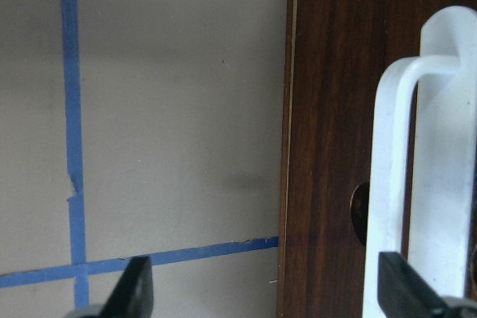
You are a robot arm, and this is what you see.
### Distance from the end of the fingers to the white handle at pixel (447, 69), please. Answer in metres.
Approximately 0.11 metres.

